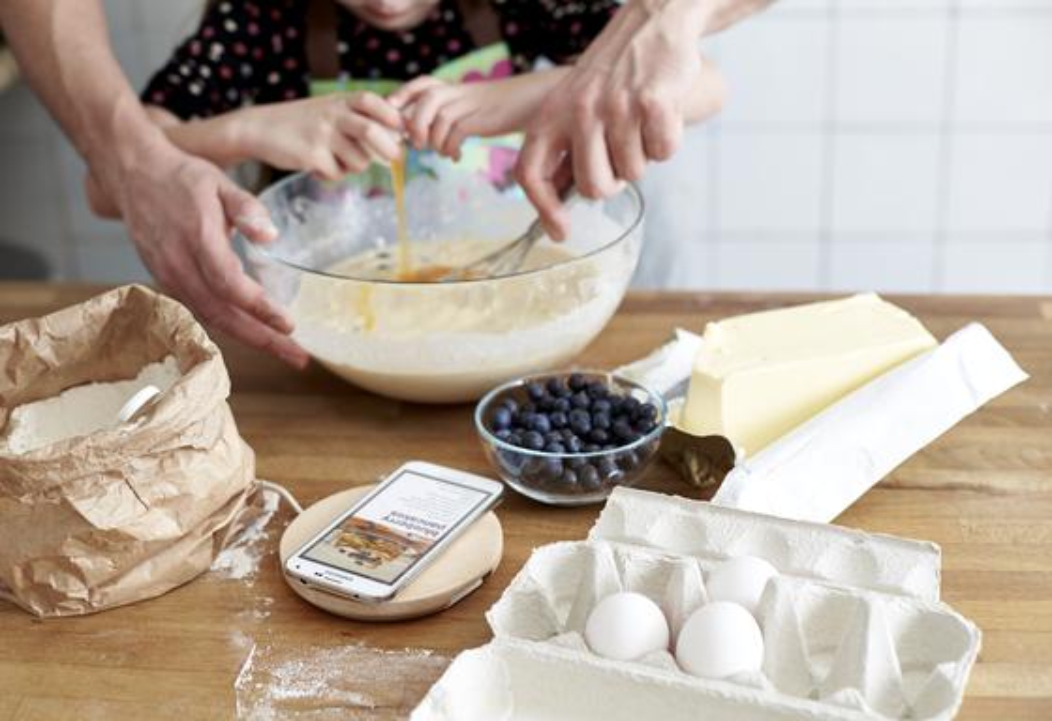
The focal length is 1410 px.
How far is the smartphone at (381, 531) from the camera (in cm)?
112.2
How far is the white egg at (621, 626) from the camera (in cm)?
93.9
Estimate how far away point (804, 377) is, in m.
1.267
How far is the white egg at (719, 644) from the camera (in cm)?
91.2
